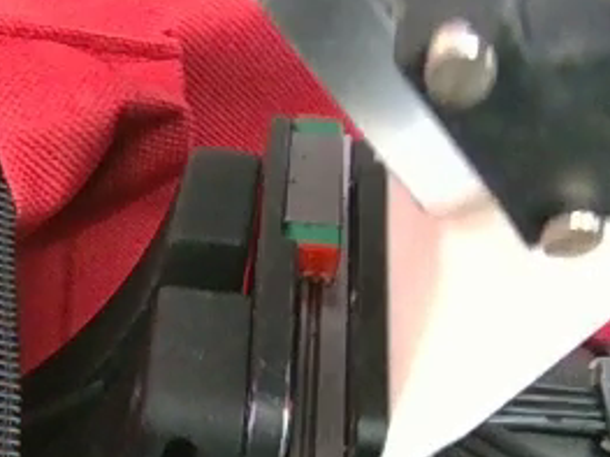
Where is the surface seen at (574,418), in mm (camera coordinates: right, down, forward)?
(36, 27, 151)

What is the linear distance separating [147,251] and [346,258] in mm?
33

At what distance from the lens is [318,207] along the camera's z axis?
14.2 centimetres

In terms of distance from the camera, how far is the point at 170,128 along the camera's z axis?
0.173 metres

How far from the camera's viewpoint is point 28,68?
161 mm

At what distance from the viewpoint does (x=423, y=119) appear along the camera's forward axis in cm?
9.6

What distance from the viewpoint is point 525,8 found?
8.8cm

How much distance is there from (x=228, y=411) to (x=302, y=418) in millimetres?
11

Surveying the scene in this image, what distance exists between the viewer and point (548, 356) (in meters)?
0.112

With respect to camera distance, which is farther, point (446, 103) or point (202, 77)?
point (202, 77)

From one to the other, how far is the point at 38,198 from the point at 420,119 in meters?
0.075

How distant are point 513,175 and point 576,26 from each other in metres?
0.014

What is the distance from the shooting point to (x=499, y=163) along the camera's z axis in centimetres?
9.6

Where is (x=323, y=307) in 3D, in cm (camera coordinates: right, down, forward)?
(0.2, 1.1, 13.7)

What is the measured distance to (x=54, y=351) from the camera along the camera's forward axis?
158 mm

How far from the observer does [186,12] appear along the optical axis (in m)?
0.195

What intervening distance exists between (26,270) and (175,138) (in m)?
0.034

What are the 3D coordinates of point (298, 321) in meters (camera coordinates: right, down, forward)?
(-0.001, 0.012, 0.134)

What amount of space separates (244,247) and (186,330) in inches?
0.80
